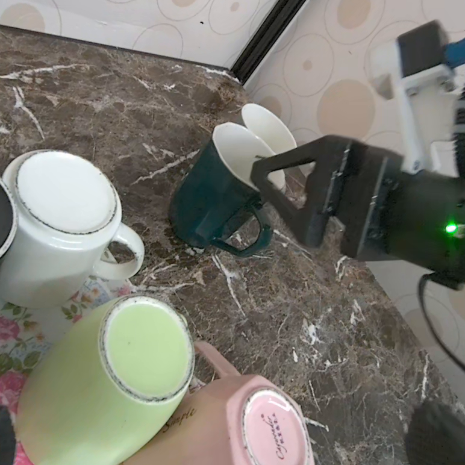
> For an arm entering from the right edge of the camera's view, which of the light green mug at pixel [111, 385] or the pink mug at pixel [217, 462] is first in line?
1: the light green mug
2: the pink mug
2: the pink mug
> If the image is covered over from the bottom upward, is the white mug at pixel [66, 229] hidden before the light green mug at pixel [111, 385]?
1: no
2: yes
1: no
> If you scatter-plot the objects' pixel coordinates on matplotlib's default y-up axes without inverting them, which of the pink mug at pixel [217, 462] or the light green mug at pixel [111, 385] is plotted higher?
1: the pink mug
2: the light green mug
1: the pink mug
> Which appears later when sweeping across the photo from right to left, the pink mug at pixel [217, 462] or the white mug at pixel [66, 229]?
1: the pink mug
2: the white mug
2: the white mug
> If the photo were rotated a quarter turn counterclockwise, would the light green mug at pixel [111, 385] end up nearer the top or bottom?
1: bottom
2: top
1: bottom
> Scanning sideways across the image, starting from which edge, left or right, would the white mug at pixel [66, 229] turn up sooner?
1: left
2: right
1: left
